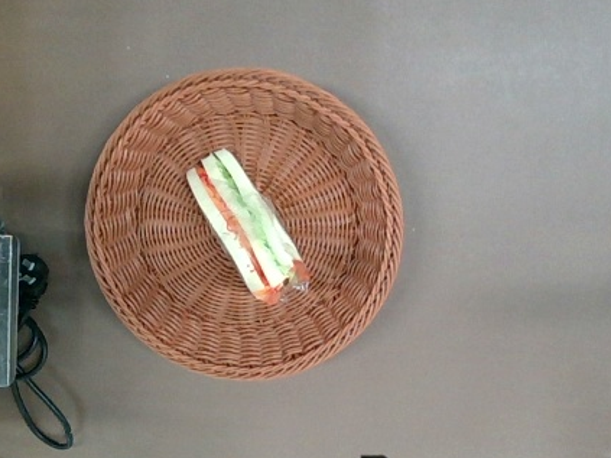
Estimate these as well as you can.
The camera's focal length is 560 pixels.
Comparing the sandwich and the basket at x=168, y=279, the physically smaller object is the sandwich.
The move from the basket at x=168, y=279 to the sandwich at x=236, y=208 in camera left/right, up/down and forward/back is 8 centimeters right, 6 centimeters up and 9 centimeters back.
